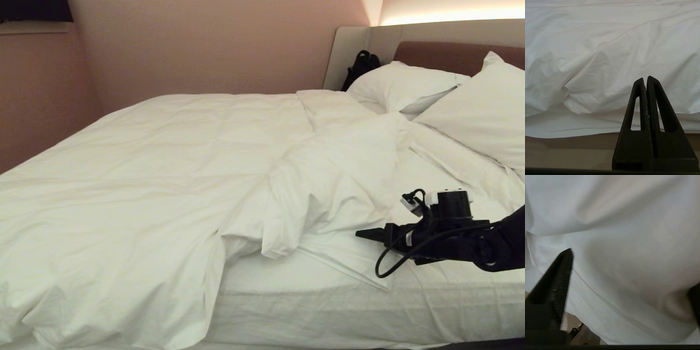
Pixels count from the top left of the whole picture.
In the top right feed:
Is the gap between the camera and the duvet at x=597, y=48 smaller than 26 cm?
A. Yes
B. No
B
depth from camera for the spot at x=677, y=56
A. 22.4 cm
B. 31.9 cm
B
how far between the duvet at x=597, y=48 and the spot at x=652, y=16
A. 21.3 cm
B. 11.2 cm
C. 5.9 cm
A
Who is nearer to the camera, the spot at x=582, y=127 or the spot at x=585, y=96?
A. the spot at x=582, y=127
B. the spot at x=585, y=96
B
